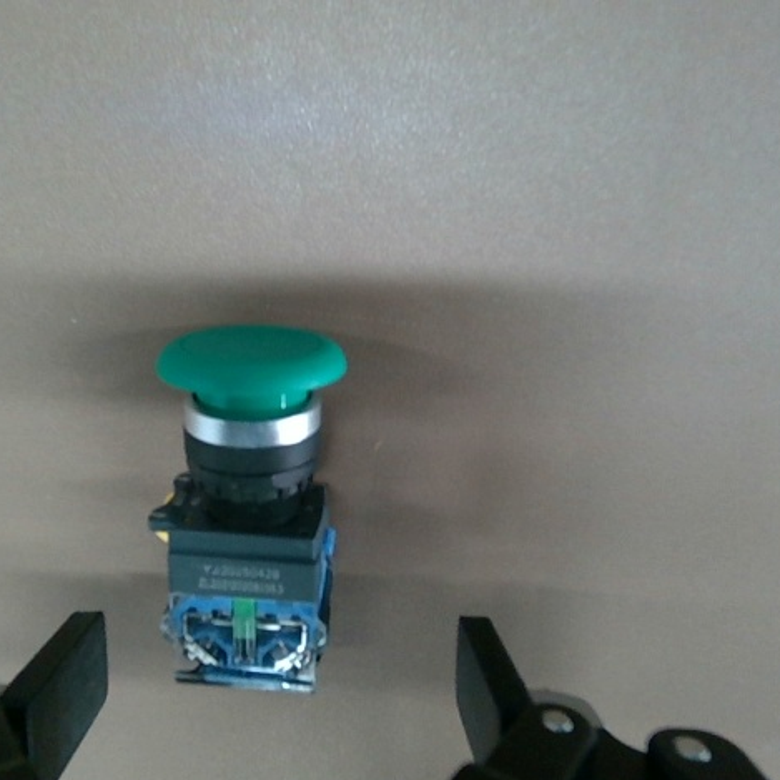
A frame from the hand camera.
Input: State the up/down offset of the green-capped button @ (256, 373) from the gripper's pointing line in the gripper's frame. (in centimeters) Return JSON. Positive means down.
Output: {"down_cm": -6.9}
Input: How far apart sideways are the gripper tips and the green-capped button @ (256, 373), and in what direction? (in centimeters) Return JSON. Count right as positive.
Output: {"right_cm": -0.4}
